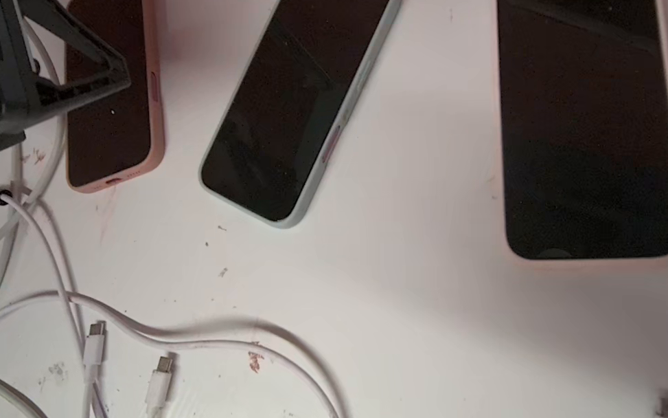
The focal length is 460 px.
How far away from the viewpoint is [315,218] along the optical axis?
26.1 cm

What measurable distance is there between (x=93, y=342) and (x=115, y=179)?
99mm

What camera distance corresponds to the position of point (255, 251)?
270 mm

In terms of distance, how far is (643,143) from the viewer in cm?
20.1

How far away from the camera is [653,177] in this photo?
196 mm

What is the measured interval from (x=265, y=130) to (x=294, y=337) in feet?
0.370

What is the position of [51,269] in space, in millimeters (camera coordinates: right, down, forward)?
(-192, 39, 321)

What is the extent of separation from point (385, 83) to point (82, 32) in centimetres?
15.5

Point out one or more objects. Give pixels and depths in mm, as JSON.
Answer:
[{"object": "pale pink-cased phone", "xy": [591, 97], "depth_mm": 215}, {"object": "orange-cased phone", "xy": [119, 136], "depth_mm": 319}]

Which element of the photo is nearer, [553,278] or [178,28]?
[553,278]

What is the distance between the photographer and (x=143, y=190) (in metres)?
0.309

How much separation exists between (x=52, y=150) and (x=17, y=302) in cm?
10.4

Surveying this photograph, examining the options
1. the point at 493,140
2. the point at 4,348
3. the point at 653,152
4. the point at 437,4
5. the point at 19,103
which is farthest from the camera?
the point at 4,348

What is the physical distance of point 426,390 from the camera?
216 mm

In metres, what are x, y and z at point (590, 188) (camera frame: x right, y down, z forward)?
(0.116, -0.009, 0.204)

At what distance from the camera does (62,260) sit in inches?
12.55

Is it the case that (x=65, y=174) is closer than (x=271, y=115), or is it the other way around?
(x=271, y=115)

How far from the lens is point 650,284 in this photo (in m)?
0.195
